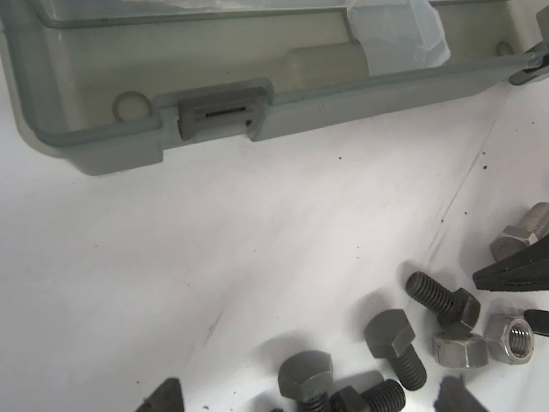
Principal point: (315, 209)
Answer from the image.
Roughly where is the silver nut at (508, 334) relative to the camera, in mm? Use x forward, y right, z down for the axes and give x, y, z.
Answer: (187, 108, 67)
